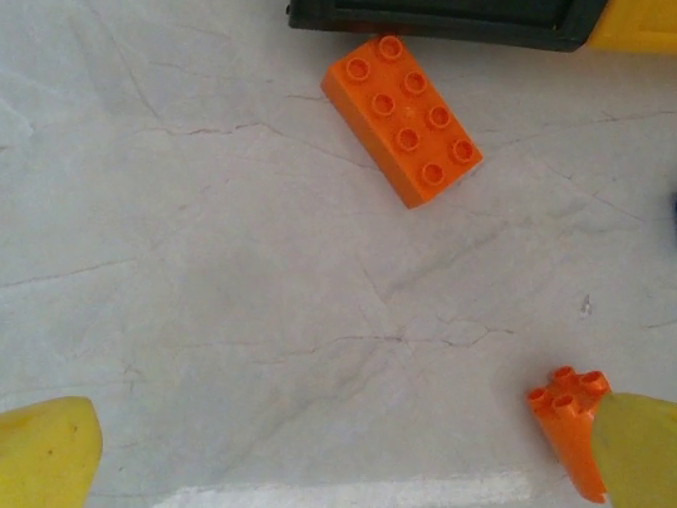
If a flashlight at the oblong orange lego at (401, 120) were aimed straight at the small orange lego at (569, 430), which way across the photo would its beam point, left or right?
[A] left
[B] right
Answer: [B] right
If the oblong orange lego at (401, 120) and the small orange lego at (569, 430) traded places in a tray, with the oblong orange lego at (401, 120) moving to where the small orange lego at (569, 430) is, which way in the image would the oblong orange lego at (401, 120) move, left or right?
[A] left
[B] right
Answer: [B] right
